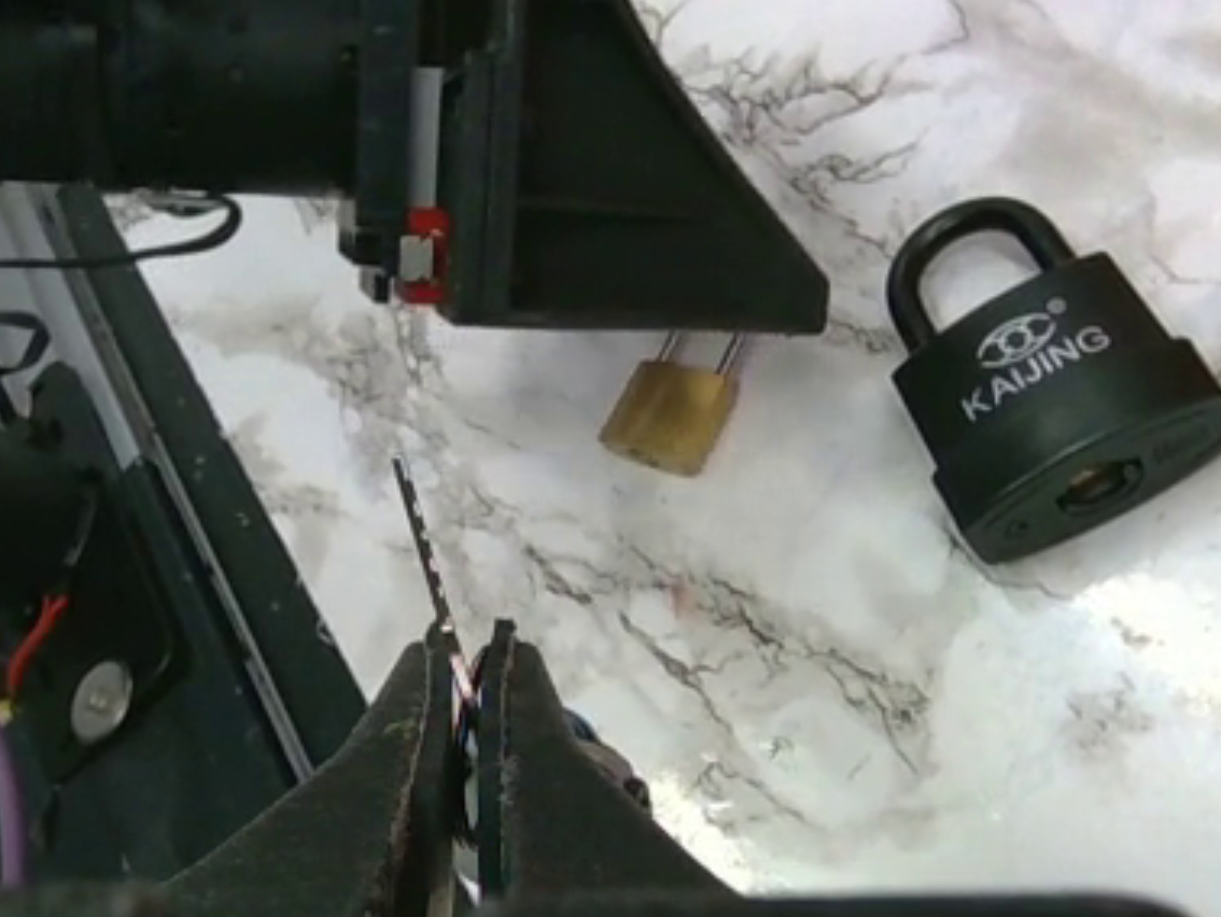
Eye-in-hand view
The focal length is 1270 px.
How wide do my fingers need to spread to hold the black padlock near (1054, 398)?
roughly 5.1 centimeters
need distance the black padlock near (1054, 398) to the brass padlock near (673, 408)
roughly 10.6 centimeters
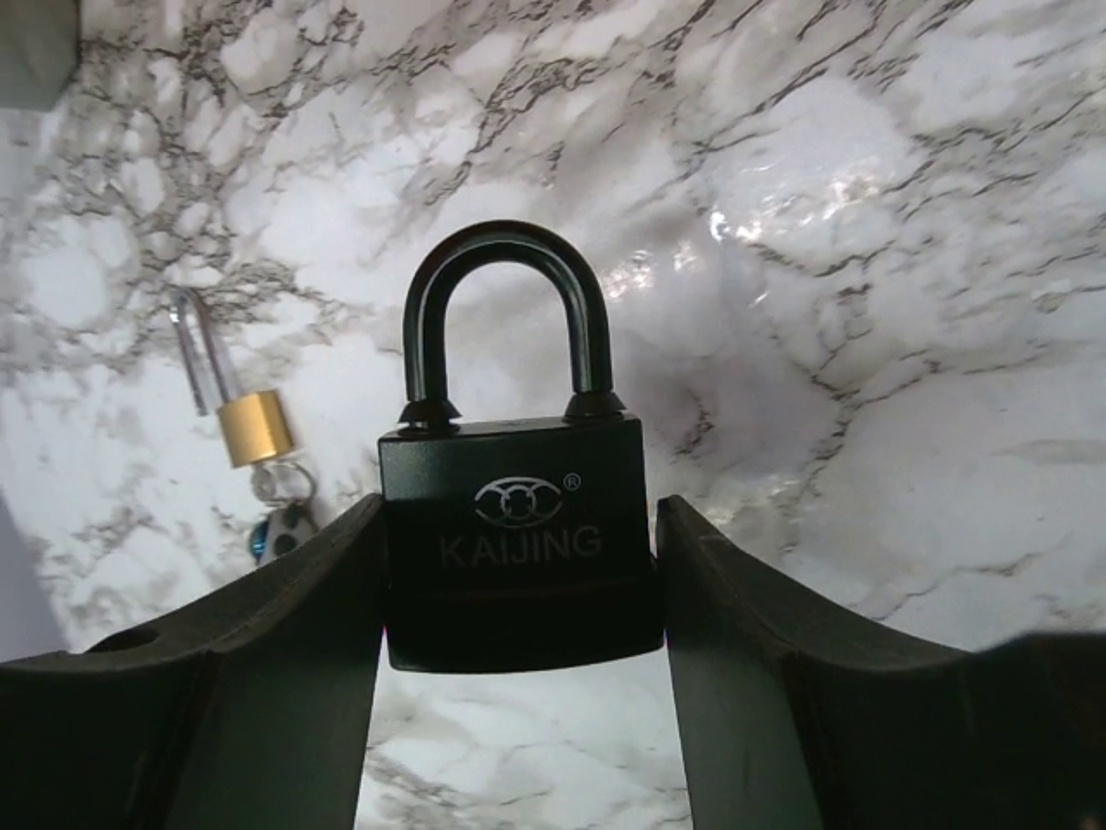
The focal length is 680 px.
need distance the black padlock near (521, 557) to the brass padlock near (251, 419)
roughly 18.1 centimeters
